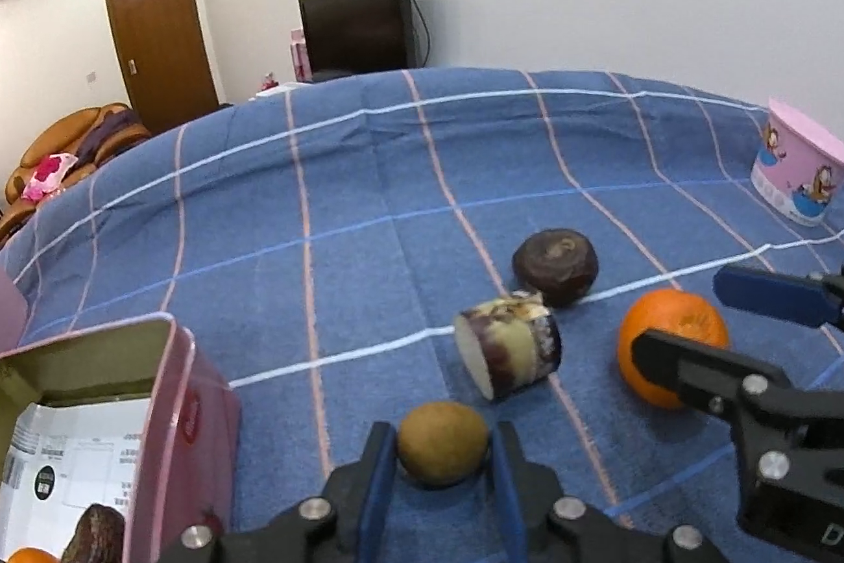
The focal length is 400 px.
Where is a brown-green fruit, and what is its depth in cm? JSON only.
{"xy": [441, 439], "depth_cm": 11.1}
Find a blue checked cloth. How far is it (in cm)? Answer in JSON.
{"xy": [318, 231], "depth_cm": 21.7}
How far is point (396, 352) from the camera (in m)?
0.158
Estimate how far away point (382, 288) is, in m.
0.184
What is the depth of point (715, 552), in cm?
5.6
